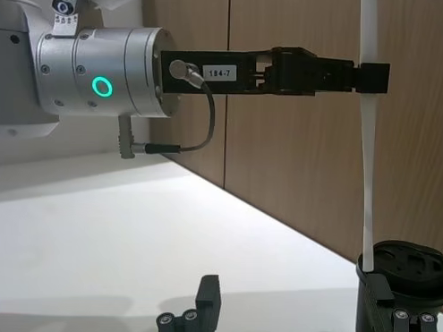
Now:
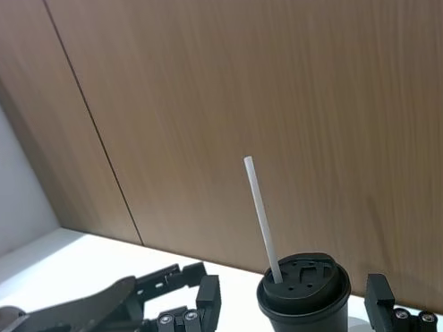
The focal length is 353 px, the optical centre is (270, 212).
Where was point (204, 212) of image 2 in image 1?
[305, 176]
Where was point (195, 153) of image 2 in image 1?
[324, 116]
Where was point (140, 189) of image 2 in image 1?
[248, 134]
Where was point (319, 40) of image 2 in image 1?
out of view
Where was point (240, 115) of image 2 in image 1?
[392, 93]
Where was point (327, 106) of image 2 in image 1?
out of view
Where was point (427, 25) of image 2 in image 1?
out of view
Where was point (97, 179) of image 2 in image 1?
[207, 112]
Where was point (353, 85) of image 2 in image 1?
out of view
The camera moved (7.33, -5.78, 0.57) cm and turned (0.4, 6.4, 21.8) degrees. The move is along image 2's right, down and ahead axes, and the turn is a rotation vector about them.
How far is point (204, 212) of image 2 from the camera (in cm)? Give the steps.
Match in image 1: (305, 176)
Lens distortion: small
Corrected for the turn = (305, 176) rotated by (-0.4, -6.4, -21.8) degrees = (251, 176)
Disparity in x = 251 - 204 = 47 px
Pixels from centre = 251 - 270 = -19 px
Depth = (focal length * move right - pixels from centre * move ahead) / disparity = (353 * 7.33 - (-19) * 0.57) / 47 = (2587.49 - (-10.83)) / 47 = 2598.32 / 47 = 55.3 cm
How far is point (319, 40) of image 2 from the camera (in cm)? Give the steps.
Match in image 1: out of view, so can't triangulate
Estimated depth ≈ 33.0 cm
